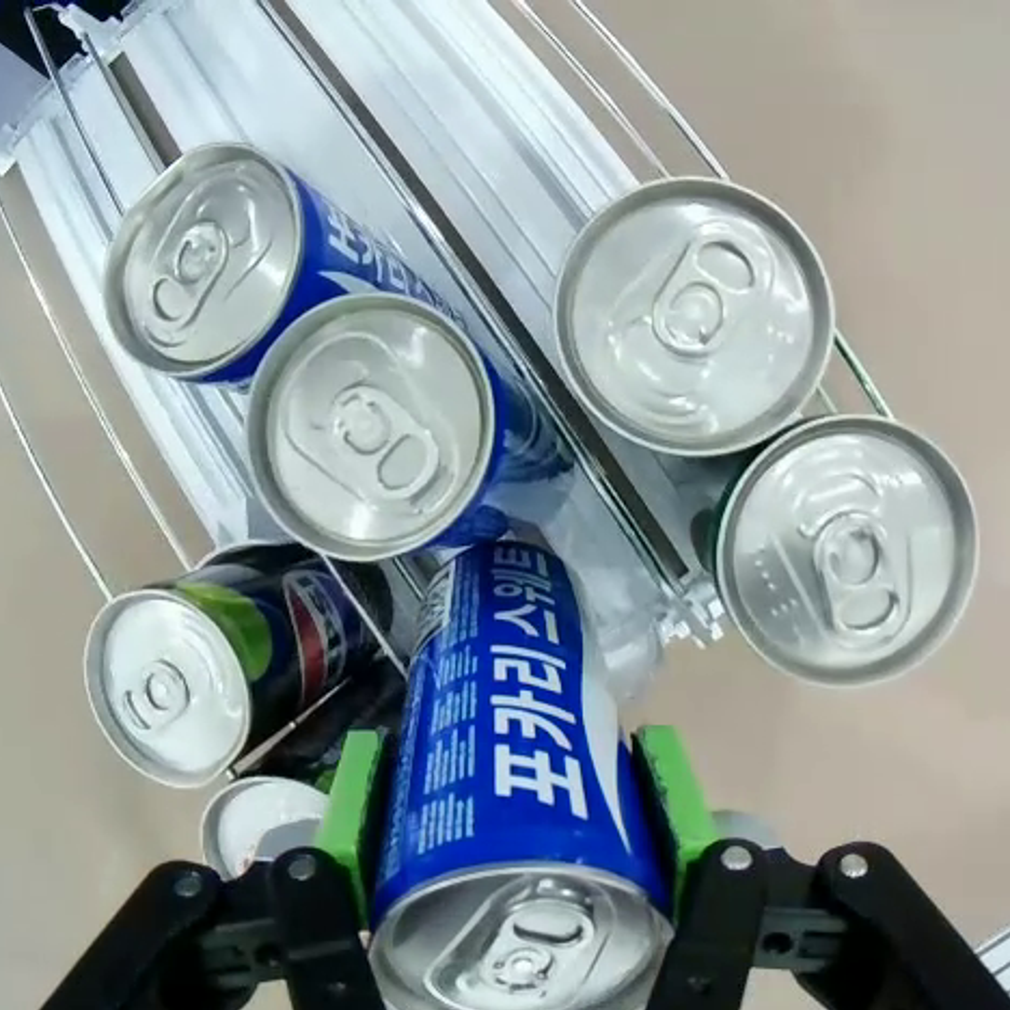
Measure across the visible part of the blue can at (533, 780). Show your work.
Real size ≈ 4.1 cm
Endpoints: (395, 774), (634, 786)
Size in the image = √((634 - 395)² + (786 - 774)²) = 239 px
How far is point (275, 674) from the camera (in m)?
0.187
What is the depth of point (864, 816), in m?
0.283
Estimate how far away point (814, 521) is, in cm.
13.7
